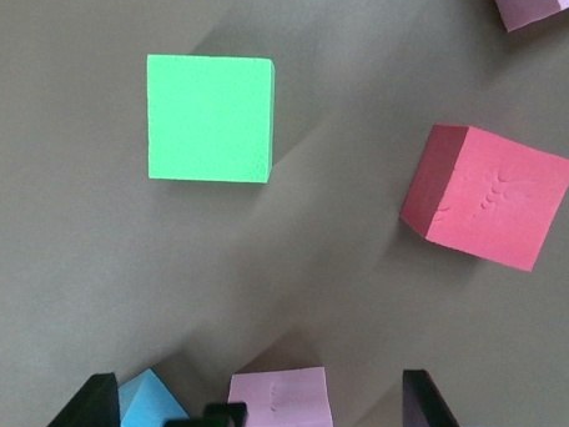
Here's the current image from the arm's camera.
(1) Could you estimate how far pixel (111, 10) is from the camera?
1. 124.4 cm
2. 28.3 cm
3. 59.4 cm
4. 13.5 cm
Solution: 2
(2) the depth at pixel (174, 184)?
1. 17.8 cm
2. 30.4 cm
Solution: 2
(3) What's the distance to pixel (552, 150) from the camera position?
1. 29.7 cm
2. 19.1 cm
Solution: 1
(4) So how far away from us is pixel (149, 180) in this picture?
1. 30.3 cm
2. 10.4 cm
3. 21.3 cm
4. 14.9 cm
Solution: 1
